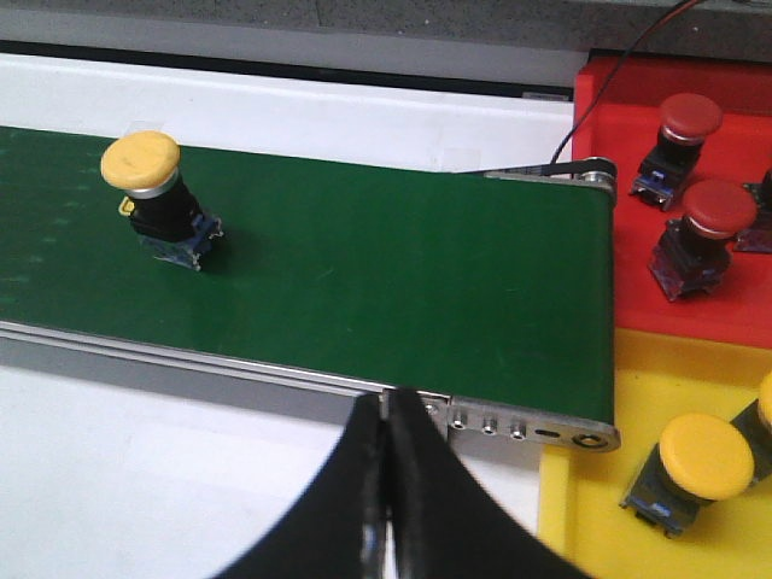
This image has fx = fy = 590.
I need the distance between the fingertips and the yellow cap at (706, 455). Answer in inches. 7.9 inches
Determine whether the red button at (690, 115) is within 33 inches of the end-effector fingertips. Yes
sideways offset the yellow tray at (671, 376) vs gripper
Answer in inches. Right by 6.6 inches
Report fingertip-to-red tray at (620, 132) range. Answer in inches. 17.2 inches
Let me know the depth of the yellow tray at (671, 376). Answer in inches. 14.1 inches
